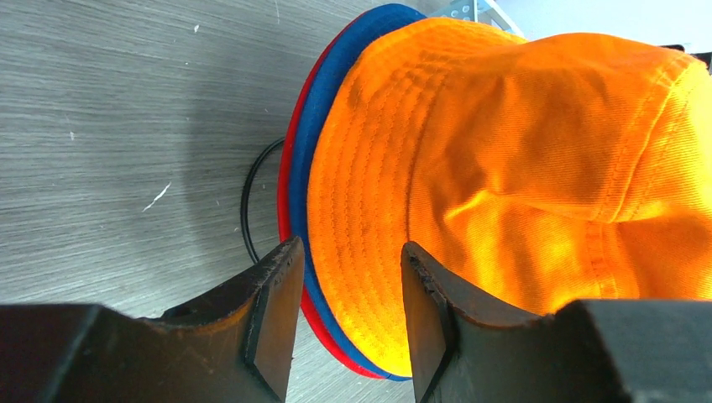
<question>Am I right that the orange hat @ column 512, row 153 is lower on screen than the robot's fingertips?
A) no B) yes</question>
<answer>A</answer>
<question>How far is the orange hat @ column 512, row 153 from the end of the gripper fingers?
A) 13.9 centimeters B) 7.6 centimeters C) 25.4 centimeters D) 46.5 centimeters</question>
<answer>B</answer>
